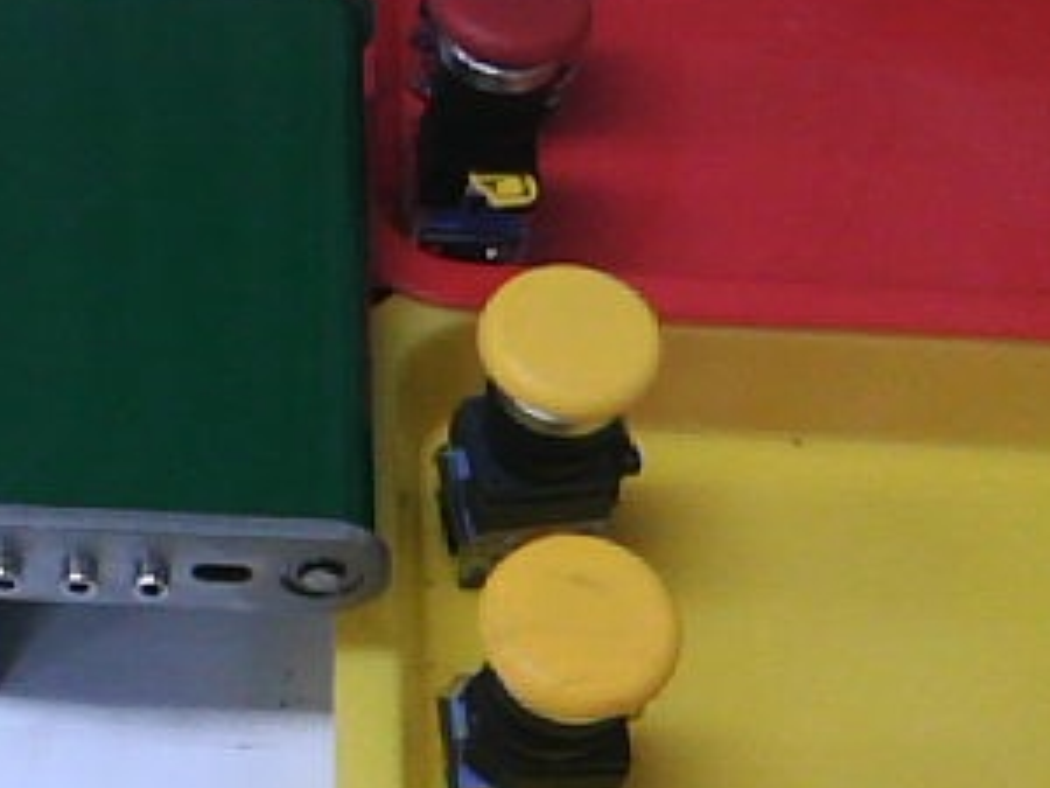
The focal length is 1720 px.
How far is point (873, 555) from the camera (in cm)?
41.8
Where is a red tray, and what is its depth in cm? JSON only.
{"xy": [918, 82], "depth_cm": 50.0}
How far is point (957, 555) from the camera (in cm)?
41.9
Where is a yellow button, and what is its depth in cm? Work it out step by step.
Position in the image: (575, 621)
Edge pixels: (506, 557), (650, 701)
Size in pixels = sqrt((650 - 506)^2 + (701 - 557)^2) = 204 px
Actual size: about 3.7 cm
Depth = focal length * actual size / size in pixels = 1720 * 3.7 / 204 = 31.2 cm
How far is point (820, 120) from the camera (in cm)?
48.9
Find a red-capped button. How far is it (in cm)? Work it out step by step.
Position in the image: (505, 1)
Edge pixels: (428, 7), (589, 7)
Size in pixels = 589 - 428 = 161 px
Actual size: about 3.7 cm
Depth = focal length * actual size / size in pixels = 1720 * 3.7 / 161 = 39.5 cm
